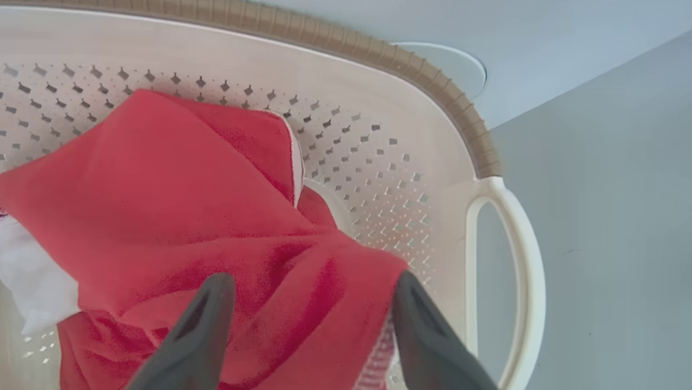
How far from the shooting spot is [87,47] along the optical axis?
0.539 feet

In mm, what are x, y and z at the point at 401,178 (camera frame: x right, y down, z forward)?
(28, -8, 209)

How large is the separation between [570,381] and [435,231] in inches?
12.19

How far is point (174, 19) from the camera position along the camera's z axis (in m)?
0.16

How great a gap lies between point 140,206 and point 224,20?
0.282 ft

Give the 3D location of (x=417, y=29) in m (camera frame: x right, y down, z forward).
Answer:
(0.034, -0.079, 0.198)

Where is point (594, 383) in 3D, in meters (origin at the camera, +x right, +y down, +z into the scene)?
(0.245, 0.187, 0.398)

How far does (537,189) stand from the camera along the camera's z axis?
1.354ft

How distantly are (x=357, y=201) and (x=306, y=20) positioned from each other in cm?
10.2

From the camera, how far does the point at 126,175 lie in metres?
0.16

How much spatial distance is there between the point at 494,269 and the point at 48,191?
350mm

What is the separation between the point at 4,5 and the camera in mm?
147

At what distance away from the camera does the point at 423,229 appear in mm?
197

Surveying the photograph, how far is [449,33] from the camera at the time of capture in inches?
8.00

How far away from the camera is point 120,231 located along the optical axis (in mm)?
154

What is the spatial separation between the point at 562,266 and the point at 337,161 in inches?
11.72

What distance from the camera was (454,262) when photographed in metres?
0.18

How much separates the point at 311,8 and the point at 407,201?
0.331ft
